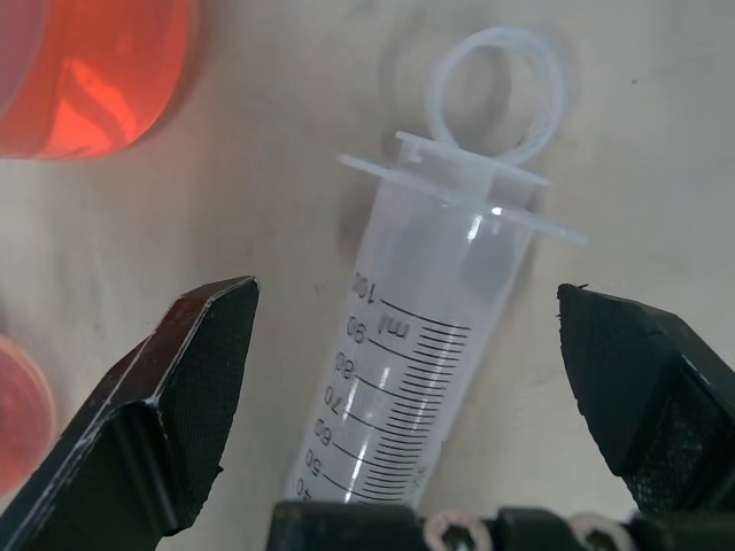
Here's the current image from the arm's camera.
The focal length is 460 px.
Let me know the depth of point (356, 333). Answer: ~10.4 centimeters
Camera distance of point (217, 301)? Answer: ~7.8 centimeters
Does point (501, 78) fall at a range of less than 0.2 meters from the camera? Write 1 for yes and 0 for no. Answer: 1
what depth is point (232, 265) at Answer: ~12.8 centimeters
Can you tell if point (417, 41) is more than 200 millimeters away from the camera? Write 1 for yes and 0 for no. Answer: 0
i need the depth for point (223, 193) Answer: ~12.5 centimeters
